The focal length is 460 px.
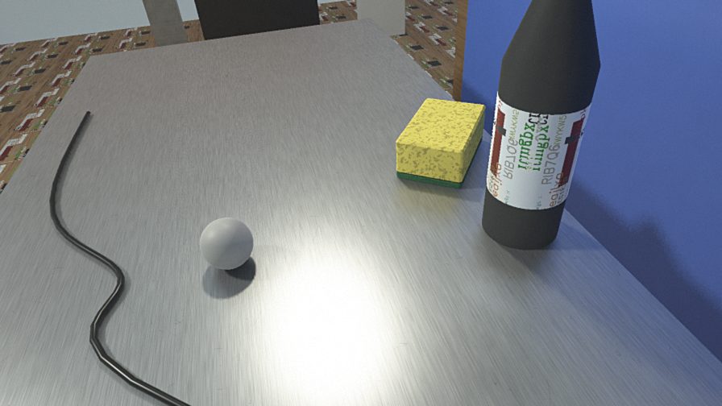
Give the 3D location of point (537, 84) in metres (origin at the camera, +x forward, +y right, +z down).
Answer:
(0.281, 0.108, -0.072)

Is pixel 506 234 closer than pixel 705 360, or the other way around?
pixel 705 360

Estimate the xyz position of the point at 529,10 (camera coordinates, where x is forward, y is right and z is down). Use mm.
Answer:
(279, 102, -116)

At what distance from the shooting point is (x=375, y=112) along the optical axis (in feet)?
1.851

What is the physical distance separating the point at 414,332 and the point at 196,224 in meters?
0.220

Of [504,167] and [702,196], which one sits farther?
[702,196]

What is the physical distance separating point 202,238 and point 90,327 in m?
0.094

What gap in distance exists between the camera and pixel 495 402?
26.2cm

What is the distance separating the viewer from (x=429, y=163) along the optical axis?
0.423 m

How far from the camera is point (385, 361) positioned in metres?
0.288

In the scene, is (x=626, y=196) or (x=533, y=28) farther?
(x=626, y=196)

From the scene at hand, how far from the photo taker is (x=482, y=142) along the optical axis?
49.1 centimetres

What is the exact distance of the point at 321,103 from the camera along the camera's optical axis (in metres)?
0.594

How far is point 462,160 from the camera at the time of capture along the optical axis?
409 mm

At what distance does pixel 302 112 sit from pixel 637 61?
15.98 inches

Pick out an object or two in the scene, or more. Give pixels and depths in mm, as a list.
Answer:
- ball [226,243]: 337 mm
- sponge [441,142]: 416 mm

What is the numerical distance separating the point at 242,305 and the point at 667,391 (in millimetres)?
270

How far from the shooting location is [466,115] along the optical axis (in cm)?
45.5
